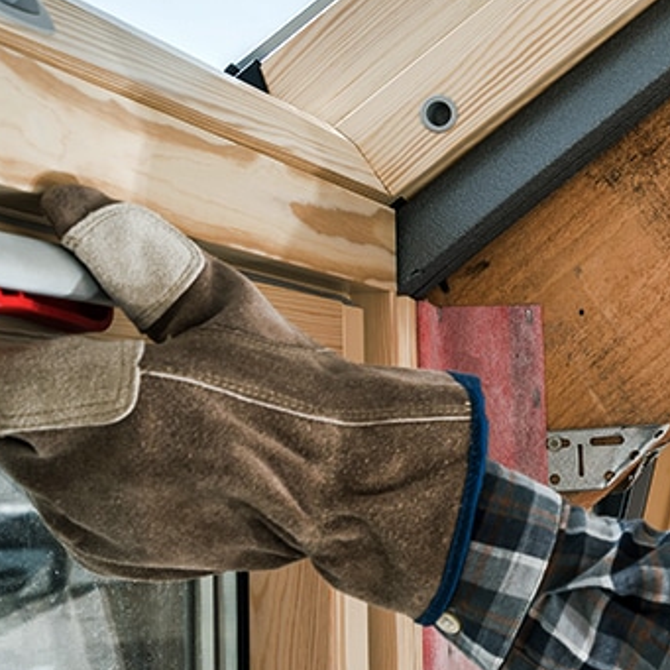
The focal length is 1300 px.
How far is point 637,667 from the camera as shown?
93 cm

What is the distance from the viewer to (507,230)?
1.26 meters

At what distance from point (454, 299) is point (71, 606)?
463 millimetres

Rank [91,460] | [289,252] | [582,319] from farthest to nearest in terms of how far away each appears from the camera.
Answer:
[582,319] → [289,252] → [91,460]

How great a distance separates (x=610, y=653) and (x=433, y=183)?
46 centimetres

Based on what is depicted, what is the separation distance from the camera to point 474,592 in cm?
89

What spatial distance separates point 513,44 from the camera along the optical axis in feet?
3.63

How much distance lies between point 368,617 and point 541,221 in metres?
0.42

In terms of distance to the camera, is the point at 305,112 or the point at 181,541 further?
the point at 305,112

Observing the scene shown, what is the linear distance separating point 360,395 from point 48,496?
194mm

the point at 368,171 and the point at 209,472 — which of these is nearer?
the point at 209,472

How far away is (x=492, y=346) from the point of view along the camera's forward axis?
1.24 meters

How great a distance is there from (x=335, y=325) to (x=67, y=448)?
481 millimetres

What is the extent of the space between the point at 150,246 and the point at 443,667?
69cm

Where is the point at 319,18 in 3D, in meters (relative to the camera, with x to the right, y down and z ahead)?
(-0.01, -0.28, 1.13)

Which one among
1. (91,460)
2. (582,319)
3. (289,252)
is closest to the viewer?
(91,460)

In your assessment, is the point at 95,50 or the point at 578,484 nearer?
the point at 95,50

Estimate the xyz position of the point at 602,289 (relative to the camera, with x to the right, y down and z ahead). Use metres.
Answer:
(0.26, -0.04, 1.25)

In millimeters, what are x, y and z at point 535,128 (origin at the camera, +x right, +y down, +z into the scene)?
(180, -185, 1154)

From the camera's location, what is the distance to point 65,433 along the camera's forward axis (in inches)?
28.5

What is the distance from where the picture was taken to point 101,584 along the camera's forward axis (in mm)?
1160

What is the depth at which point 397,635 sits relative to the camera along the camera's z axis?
4.13 ft

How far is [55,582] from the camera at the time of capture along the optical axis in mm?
1104
